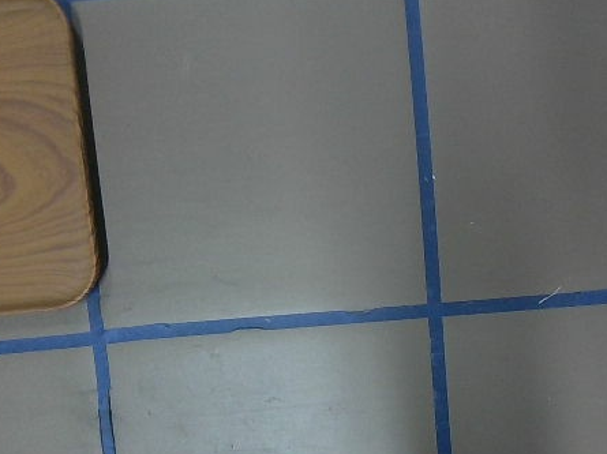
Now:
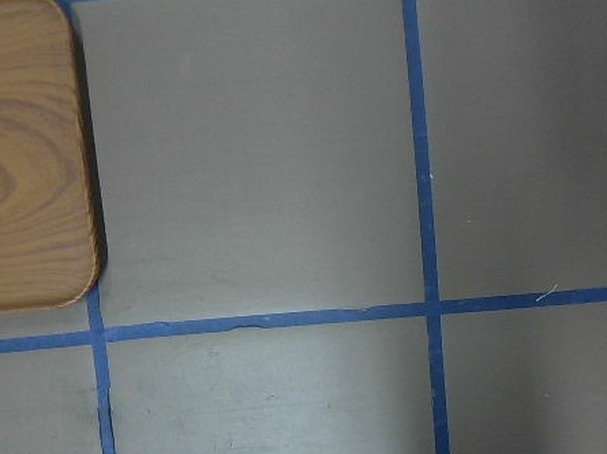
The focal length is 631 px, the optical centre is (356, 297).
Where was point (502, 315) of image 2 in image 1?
[505, 317]
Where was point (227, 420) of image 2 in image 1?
[228, 422]
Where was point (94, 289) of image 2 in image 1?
[95, 290]
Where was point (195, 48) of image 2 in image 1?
[196, 47]
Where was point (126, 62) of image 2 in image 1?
[126, 61]
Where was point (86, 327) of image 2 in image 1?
[87, 329]
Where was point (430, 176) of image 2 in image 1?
[432, 177]
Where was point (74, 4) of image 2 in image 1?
[74, 3]
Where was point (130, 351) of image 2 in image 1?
[131, 352]
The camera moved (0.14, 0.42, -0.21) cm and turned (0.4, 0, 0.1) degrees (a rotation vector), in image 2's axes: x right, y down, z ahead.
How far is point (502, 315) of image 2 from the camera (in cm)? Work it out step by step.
Match in image 1: (505, 317)
Lens distortion: small
With the camera's turn undone = (505, 317) rotated by (-0.4, 0, -0.1) degrees = (505, 321)
Disparity in y = 321 − 315 = 6 px, too small to triangulate
Depth by eye ≈ 44.7 cm
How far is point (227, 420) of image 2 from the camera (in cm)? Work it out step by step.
Match in image 1: (228, 422)
Lens distortion: small
With the camera's turn undone = (228, 422) rotated by (-0.4, 0, -0.1) degrees = (228, 427)
Disparity in y = 427 − 420 = 7 px, too small to triangulate
Depth by eye ≈ 45.8 cm
